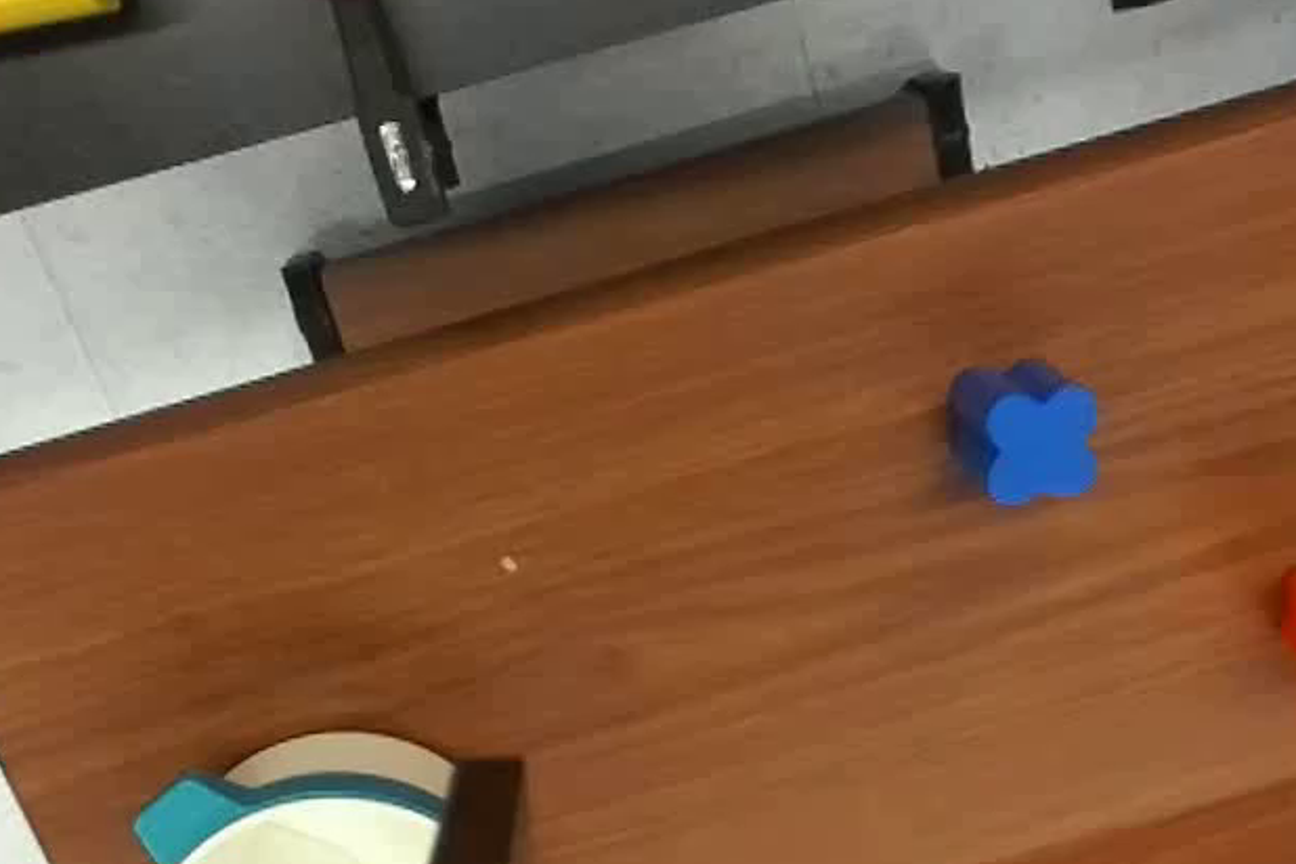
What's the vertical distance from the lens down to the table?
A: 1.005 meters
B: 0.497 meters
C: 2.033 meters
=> B
